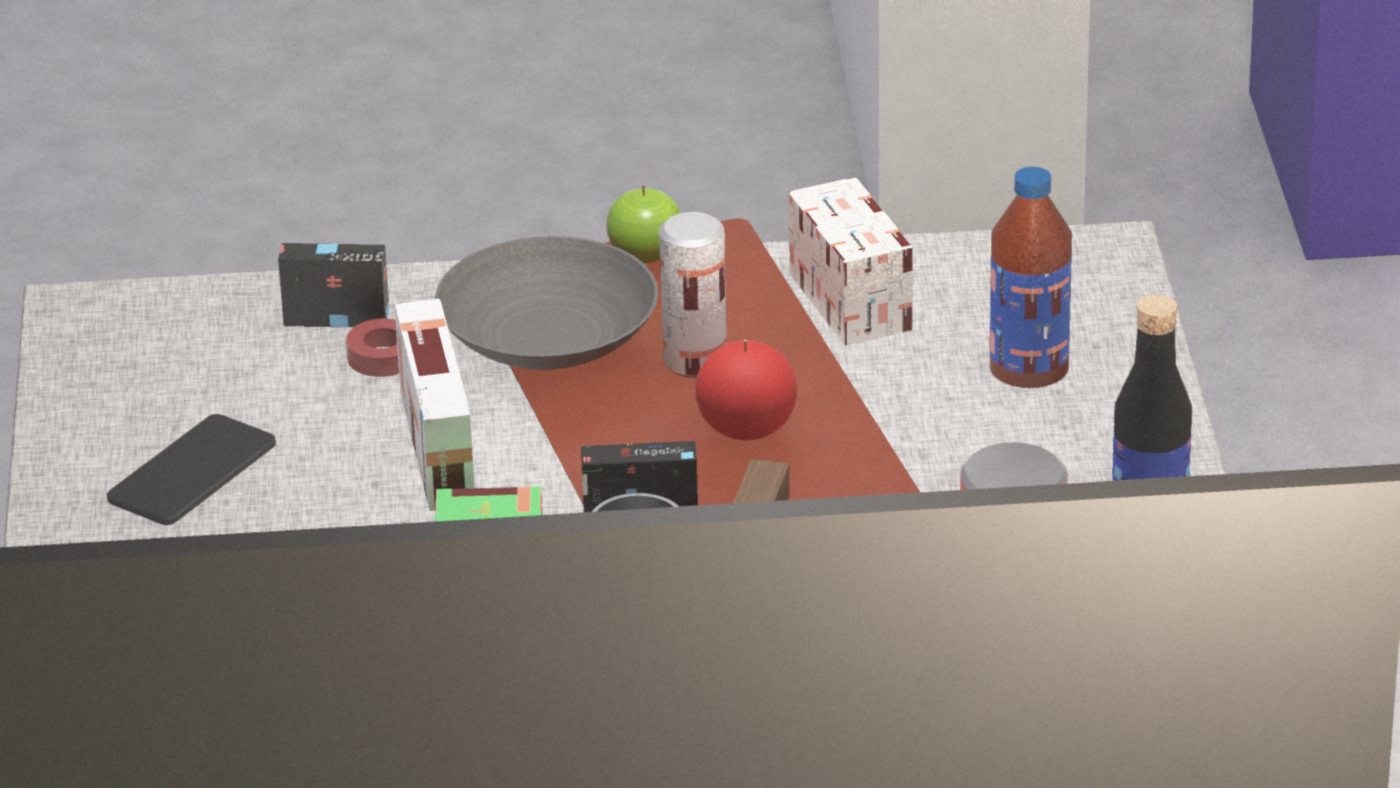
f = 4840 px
Operator: Based on this photo, what's the distance between the bowl at (547,301) and pixel (350,536)?
A) 5 ft B) 3 ft
Robot: B) 3 ft
Operator: Based on this photo, what's the distance between pixel (1172,419) and pixel (688,209)?
A) 7 ft B) 12 ft
Robot: A) 7 ft
Operator: Based on this photo, what's the distance between pixel (565,230) and pixel (519,458)?
A) 6 ft B) 11 ft C) 20 ft D) 35 ft
Robot: A) 6 ft
Operator: Based on this photo, what's the distance between pixel (588,258) and pixel (1150,473)?
A) 3 ft B) 2 ft
Robot: B) 2 ft
